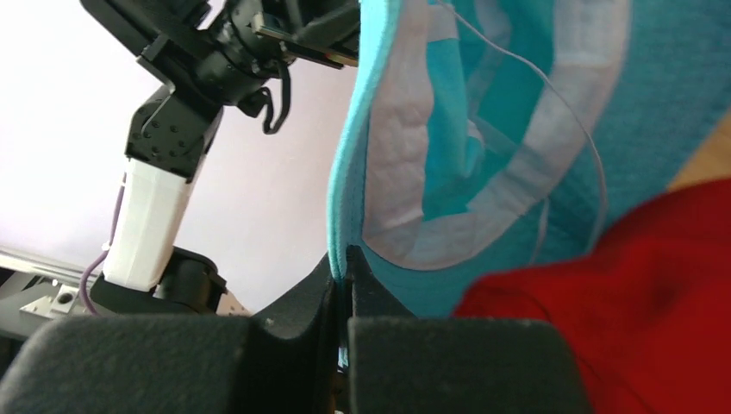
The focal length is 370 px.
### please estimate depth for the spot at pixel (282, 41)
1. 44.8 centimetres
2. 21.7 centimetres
2

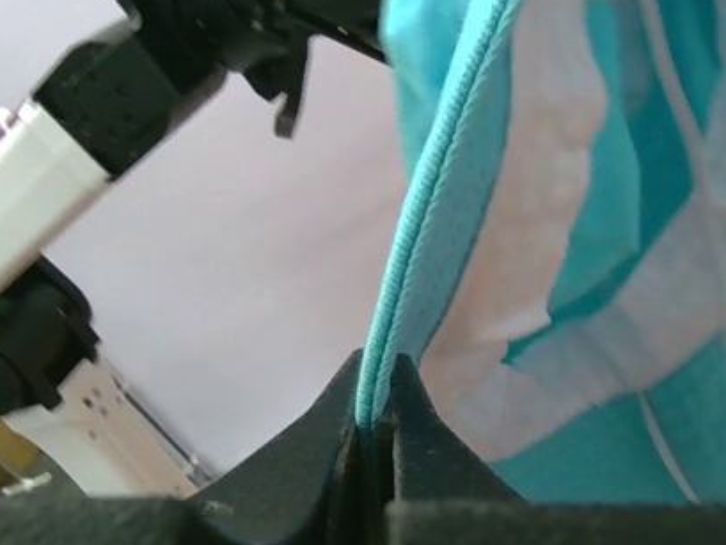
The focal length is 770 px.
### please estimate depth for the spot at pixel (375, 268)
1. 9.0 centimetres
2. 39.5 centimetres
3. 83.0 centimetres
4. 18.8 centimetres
3

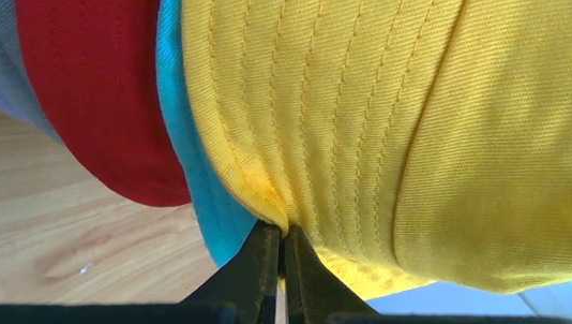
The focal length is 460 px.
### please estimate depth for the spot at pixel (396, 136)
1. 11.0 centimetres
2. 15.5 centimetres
1

